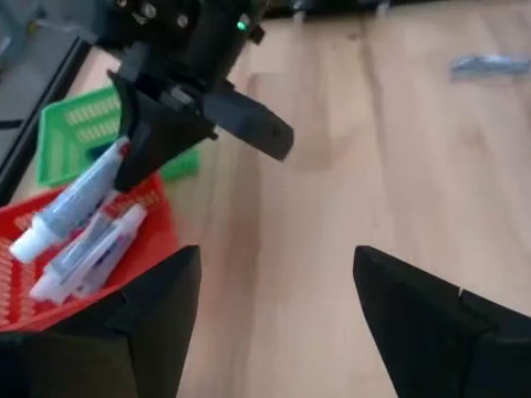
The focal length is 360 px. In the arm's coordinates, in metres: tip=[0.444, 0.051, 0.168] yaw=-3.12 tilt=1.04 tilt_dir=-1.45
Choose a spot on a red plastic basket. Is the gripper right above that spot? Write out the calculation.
Red plastic basket: at (4, 311)
Spot straight below the gripper: (306, 387)
Offset right in the image: about -0.221 m
Offset up in the image: about 0.053 m
Image right, in the arm's axes = (cos(yaw), sin(yaw)) = (cos(-3.12), sin(-3.12)) = (-1.000, -0.022)
Image up, in the arm's axes = (-sin(yaw), cos(yaw)) = (0.022, -1.000)
Move = offset right * image right + offset up * image up = -0.221 * (-1.000, -0.022) + 0.053 * (0.022, -1.000) = (0.222, -0.048) m
Goal = tip + move = (0.444, 0.051) + (0.222, -0.048) = (0.666, 0.003) m
Distance to move = sqrt(0.222^2 + (-0.048)^2) = 0.227 m
Lined up (within 0.02 m)? 0.227 >= 0.02, so no
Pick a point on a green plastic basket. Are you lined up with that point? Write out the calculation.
Green plastic basket: at (81, 119)
Spot straight below the gripper: (306, 387)
Offset right in the image: about -0.212 m
Offset up in the image: about 0.261 m
Image right, in the arm's axes = (cos(yaw), sin(yaw)) = (cos(-3.12), sin(-3.12)) = (-1.000, -0.022)
Image up, in the arm's axes = (-sin(yaw), cos(yaw)) = (0.022, -1.000)
Move = offset right * image right + offset up * image up = -0.212 * (-1.000, -0.022) + 0.261 * (0.022, -1.000) = (0.218, -0.256) m
Goal = tip + move = (0.444, 0.051) + (0.218, -0.256) = (0.662, -0.205) m
Distance to move = sqrt(0.218^2 + (-0.256)^2) = 0.336 m
Lined up (within 0.02 m)? 0.336 >= 0.02, so no
